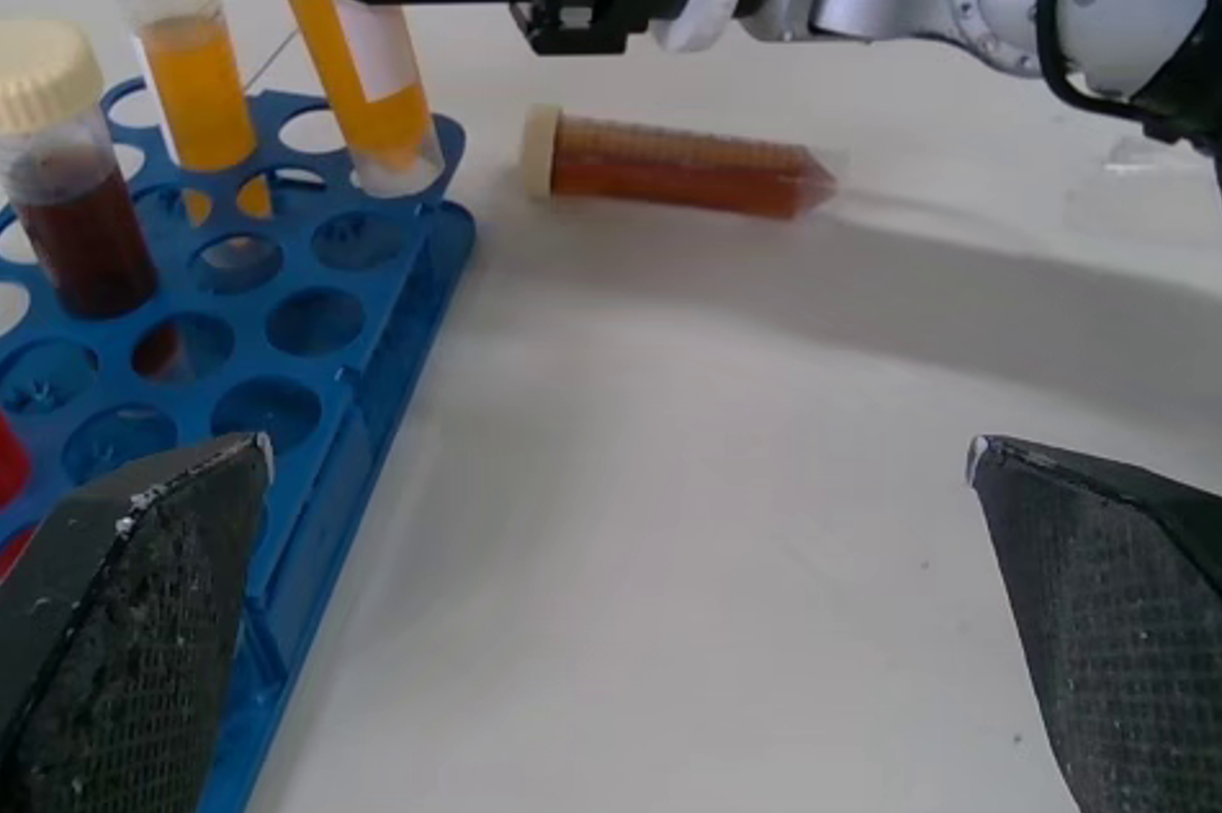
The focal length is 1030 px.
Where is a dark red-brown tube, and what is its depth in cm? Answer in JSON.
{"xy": [680, 165], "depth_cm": 36.6}
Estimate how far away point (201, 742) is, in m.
0.08
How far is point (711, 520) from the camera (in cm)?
28.8
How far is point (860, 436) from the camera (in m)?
0.31
